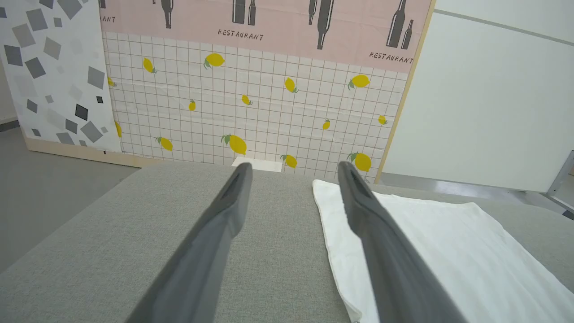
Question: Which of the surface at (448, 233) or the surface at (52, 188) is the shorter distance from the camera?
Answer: The surface at (448, 233)

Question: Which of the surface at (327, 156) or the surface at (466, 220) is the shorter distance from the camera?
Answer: The surface at (466, 220)

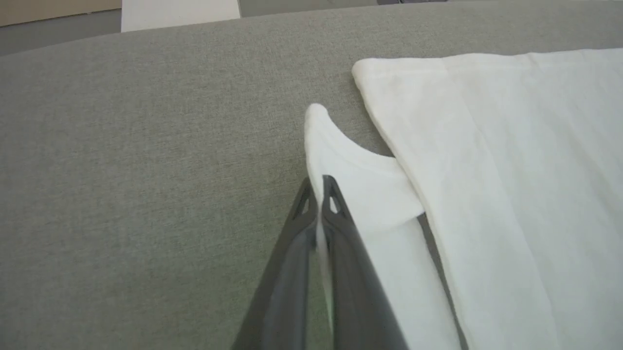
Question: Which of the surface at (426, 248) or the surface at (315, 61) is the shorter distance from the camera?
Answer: The surface at (426, 248)

